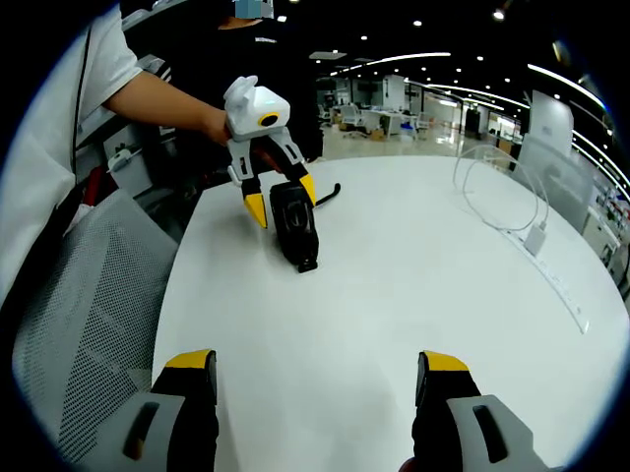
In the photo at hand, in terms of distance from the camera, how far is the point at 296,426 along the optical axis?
0.119 meters

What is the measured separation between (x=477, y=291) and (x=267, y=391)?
25.7cm

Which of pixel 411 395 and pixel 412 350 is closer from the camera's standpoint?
pixel 411 395

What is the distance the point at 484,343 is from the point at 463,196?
359 millimetres

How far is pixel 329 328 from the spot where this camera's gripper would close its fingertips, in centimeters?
6.5

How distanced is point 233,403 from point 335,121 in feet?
17.531

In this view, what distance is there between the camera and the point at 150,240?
264 mm

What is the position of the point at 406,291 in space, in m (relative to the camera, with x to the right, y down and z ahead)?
(0.097, 0.047, 0.214)

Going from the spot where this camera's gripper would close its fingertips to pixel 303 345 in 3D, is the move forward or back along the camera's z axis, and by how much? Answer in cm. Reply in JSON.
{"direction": "forward", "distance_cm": 5.1}

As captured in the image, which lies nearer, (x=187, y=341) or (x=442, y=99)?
(x=187, y=341)

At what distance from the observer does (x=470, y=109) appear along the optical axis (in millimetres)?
3396

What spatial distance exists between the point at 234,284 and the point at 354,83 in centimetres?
609.3

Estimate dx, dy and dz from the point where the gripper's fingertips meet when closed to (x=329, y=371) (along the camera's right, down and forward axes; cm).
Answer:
(0.5, 4.2, 3.1)

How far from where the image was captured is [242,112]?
0.197 metres

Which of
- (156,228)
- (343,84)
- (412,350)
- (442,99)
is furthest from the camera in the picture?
(343,84)

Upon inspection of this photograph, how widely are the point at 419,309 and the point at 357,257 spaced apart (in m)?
0.102

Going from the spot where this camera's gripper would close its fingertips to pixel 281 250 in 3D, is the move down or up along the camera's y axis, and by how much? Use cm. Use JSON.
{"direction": "up", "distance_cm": 6.0}

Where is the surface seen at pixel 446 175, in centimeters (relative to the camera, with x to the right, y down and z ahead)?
(35.7, -20.7, 47.7)

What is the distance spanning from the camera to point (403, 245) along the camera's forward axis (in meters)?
0.271

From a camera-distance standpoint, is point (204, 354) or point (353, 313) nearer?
point (204, 354)

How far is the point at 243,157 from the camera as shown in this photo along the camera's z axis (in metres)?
0.255

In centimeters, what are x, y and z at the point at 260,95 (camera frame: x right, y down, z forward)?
(-6.9, -18.2, 19.1)

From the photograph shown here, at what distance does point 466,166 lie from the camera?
0.565 metres

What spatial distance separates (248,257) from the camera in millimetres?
271

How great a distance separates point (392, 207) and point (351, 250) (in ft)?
0.450

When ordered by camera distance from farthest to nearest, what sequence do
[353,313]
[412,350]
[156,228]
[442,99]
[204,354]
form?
[442,99] > [156,228] > [353,313] > [412,350] > [204,354]

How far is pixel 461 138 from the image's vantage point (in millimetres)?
3733
